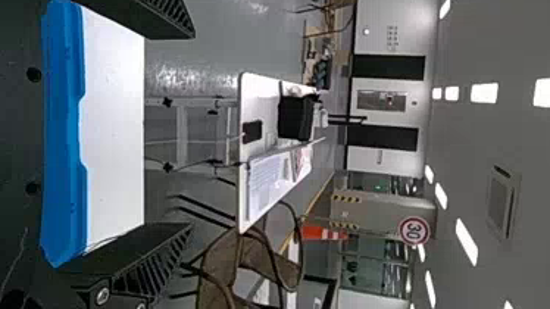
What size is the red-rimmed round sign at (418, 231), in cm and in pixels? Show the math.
True span ≈ 45.1 cm
Edge pixels: (399, 231), (430, 231)
Apparent span = 430 − 399 = 31 px
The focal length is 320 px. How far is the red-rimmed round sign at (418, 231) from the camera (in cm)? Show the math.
Distance from the camera = focal length × true span / apparent span = 320 × 45.1 / 31 = 465.5 cm
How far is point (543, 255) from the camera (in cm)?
292.9
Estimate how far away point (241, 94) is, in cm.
112.6
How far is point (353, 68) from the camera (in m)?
9.422
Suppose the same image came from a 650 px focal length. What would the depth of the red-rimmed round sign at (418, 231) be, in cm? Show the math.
Distance from the camera = focal length × true span / apparent span = 650 × 45.1 / 31 = 945.6 cm
